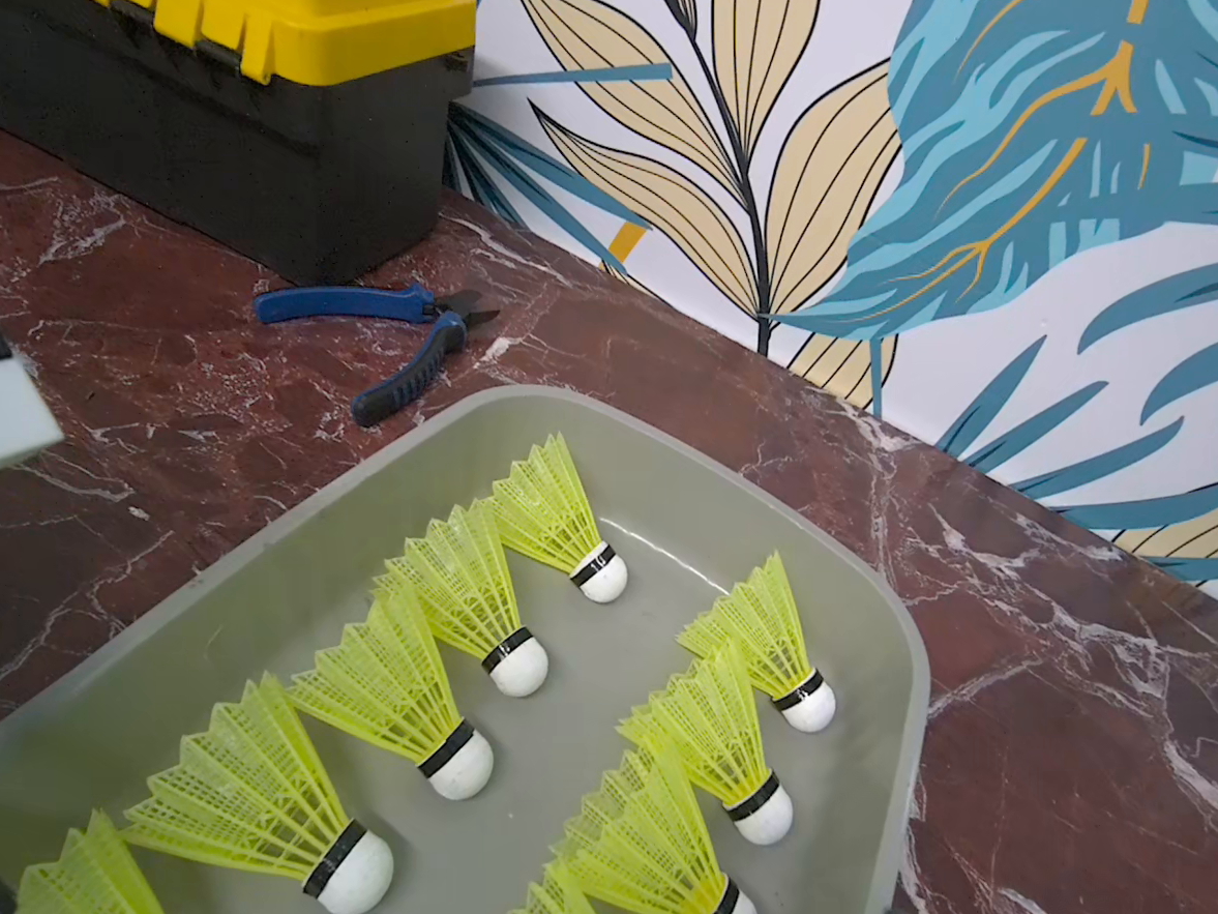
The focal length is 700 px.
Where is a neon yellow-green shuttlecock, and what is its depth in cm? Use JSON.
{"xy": [751, 616], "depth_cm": 32.6}
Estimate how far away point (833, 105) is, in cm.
49.9
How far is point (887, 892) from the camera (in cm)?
24.2
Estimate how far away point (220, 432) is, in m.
0.379
